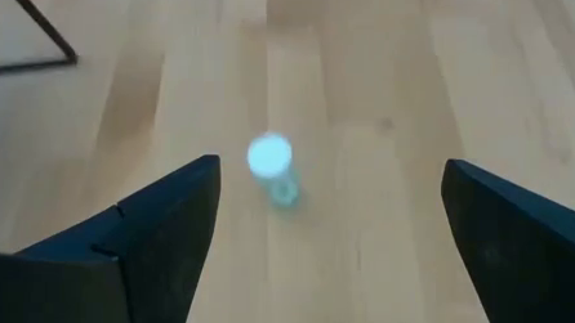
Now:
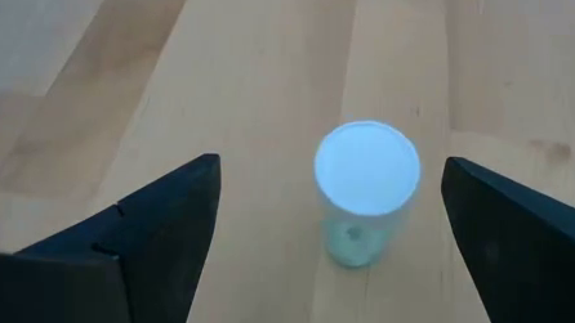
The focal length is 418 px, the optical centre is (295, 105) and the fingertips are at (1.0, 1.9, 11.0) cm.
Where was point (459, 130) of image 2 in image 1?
[334, 123]
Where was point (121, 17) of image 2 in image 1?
[123, 97]
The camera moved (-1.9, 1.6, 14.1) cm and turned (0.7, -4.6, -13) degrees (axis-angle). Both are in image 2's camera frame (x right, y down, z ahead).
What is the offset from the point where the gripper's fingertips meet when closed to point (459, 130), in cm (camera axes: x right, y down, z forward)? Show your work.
Match in image 1: (334, 123)
Lens distortion: small
Corrected for the turn = (334, 123) rotated by (-0.7, 4.6, 13) degrees = (362, 141)
Shift in x = 362 - 459 = -97 px
Pixels from centre = 362 - 295 = 67 px
Depth = (focal length × move right - pixels from centre × move ahead) / shift = (418 × (-1.9) - 67 × 14.1) / (-97) = (-794.2 - 944.7) / (-97) = -1738.9 / (-97) = 17.9 cm
Right of the camera = (x - centre x) × depth / focal length = (459 - 295) × 17.9 / 418 = 7.0 cm
Down from the camera = (y - centre y) × depth / focal length = (130 - 105) × 17.9 / 418 = 1.1 cm
Offset = (right, down, depth) - fingertips = (7.0, 1.1, 17.9) - (1.0, 1.9, 11.0) = (6.0, -0.8, 6.9) cm
If I closed now, would that point be between the fingertips? no
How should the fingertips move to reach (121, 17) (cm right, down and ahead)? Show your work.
Match in image 1: (123, 97)
Lens distortion: small
Corrected for the turn = (123, 97) rotated by (-0.7, 4.6, 13) degrees = (166, 69)
Shift in y = 69 - 17 = 52 px
Pixels from centre = 69 - 105 = -36 px
Depth = (focal length × move down - pixels from centre × move ahead) / shift = (418 × 1.6 - (-36) × 14.1) / 52 = (668.8 - (-507.6)) / 52 = 1176.4 / 52 = 22.6 cm
Right of the camera = (x - centre x) × depth / focal length = (121 - 295) × 22.6 / 418 = -9.4 cm
Down from the camera = (y - centre y) × depth / focal length = (17 - 105) × 22.6 / 418 = -4.8 cm
Offset = (right, down, depth) - fingertips = (-9.4, -4.8, 22.6) - (1.0, 1.9, 11.0) = (-10.4, -6.7, 11.6) cm
If I closed now, would that point be between the fingertips? no
